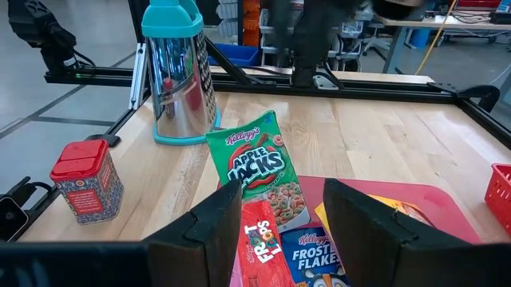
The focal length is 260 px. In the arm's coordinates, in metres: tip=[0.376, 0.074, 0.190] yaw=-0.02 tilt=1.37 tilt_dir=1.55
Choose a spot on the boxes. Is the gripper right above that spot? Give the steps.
Boxes: pixel (255, 163)
Going straight down, the gripper lands at: (274, 280)
Error right in the picture ≈ -0.010 m
Error up in the picture ≈ 0.124 m
Picture right, in the arm's axes = (cos(yaw), sin(yaw)) = (cos(-0.02), sin(-0.02)) = (1.000, -0.020)
Picture up, in the arm's axes = (-sin(yaw), cos(yaw)) = (0.020, 1.000)
Move = error right × picture right + error up × picture up = -0.010 × (1.000, -0.020) + 0.124 × (0.020, 1.000) = (-0.008, 0.124) m
Target = tip + move = (0.376, 0.074) + (-0.008, 0.124) = (0.368, 0.198) m
Distance to move = √((-0.008)² + 0.124²) = 0.124 m
Lined up (within 0.02 m)? 0.124 ≥ 0.02, so no
